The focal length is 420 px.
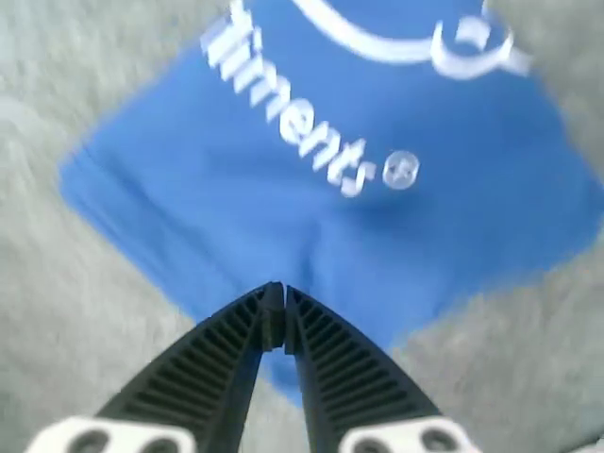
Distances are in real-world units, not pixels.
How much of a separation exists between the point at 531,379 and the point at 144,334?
193 mm

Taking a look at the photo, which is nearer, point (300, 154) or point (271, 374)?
point (300, 154)

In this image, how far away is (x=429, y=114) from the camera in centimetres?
16.7

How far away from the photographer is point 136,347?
0.21 m

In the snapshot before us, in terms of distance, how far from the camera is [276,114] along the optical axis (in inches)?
6.64

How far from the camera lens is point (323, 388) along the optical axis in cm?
9.0

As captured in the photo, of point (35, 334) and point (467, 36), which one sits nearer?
point (467, 36)

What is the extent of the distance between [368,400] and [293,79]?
0.398ft

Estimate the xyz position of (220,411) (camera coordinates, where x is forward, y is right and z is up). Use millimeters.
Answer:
(83, -18, -36)

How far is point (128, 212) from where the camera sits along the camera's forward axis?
183mm

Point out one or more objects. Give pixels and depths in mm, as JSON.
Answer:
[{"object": "blue shirt", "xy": [310, 189], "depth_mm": 179}]

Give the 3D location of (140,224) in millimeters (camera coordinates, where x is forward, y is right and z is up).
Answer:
(185, -74, 1)

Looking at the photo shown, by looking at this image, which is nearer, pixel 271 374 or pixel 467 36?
pixel 467 36

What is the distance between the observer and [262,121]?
17.0 cm

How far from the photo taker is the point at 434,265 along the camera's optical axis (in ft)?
0.63

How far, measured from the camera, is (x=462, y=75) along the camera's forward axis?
162mm

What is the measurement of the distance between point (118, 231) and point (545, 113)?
0.18 m

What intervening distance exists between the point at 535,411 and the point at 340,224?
148 mm
